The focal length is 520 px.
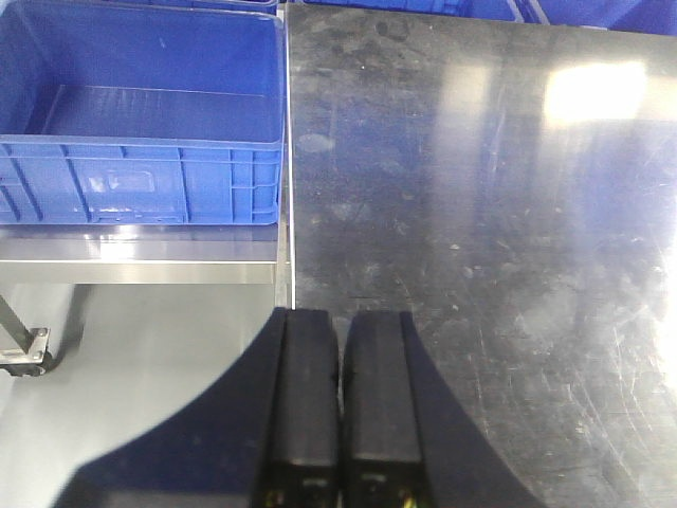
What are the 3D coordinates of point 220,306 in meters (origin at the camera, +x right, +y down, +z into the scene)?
(-0.207, 0.145, 0.994)

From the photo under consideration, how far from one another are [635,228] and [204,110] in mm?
694

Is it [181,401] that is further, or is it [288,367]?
[181,401]

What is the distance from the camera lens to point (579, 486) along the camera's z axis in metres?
0.21

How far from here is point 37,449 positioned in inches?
32.54

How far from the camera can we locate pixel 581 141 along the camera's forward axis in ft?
1.20

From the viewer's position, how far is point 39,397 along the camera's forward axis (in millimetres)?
869

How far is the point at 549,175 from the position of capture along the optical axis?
1.110ft

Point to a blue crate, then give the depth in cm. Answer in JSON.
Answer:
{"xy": [149, 170], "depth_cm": 63.4}

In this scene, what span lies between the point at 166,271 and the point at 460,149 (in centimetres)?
46.3

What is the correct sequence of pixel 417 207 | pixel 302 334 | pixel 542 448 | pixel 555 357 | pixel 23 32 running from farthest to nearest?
pixel 23 32 → pixel 417 207 → pixel 555 357 → pixel 542 448 → pixel 302 334

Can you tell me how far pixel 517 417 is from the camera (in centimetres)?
23.0

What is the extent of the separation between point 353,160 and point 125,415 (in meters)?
0.74

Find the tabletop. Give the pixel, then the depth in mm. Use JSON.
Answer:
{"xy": [476, 212], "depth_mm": 308}

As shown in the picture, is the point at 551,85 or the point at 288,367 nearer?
the point at 288,367

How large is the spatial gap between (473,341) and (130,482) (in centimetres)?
21.4

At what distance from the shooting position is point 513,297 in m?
0.27

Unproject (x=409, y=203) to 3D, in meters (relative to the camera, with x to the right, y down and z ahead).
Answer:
(0.047, -0.016, 0.306)

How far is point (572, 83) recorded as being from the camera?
1.367 ft
